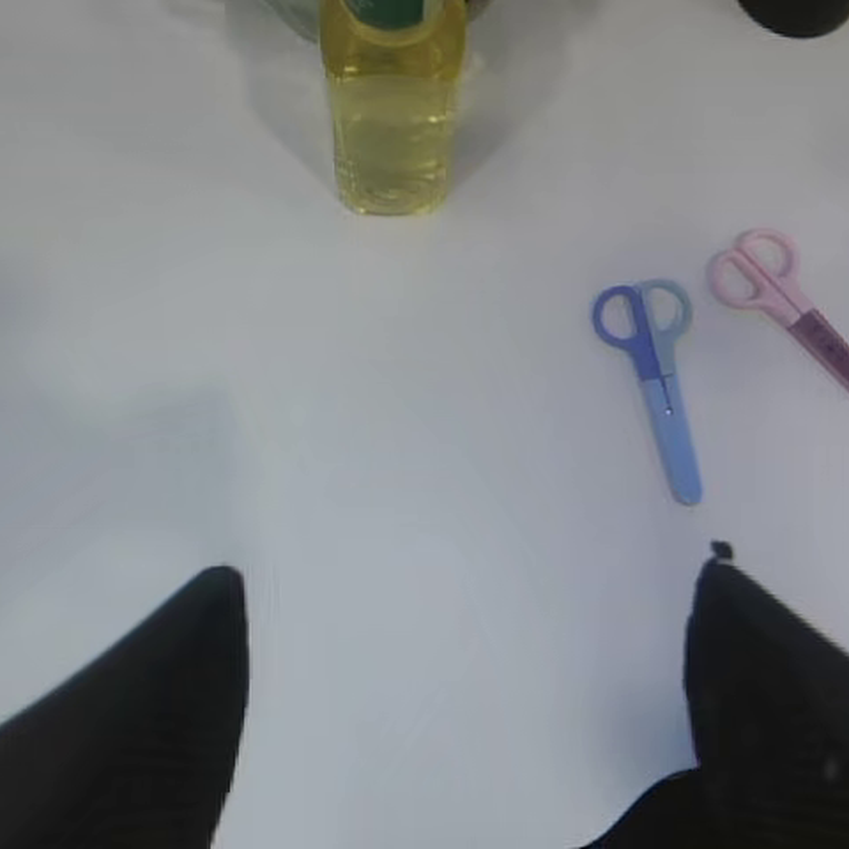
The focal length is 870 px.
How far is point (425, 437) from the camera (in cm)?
44.8
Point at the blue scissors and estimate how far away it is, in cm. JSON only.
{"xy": [650, 345], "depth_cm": 46.3}
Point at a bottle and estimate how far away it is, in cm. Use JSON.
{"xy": [390, 52], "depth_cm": 34.8}
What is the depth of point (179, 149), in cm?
48.0
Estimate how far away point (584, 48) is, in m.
0.514
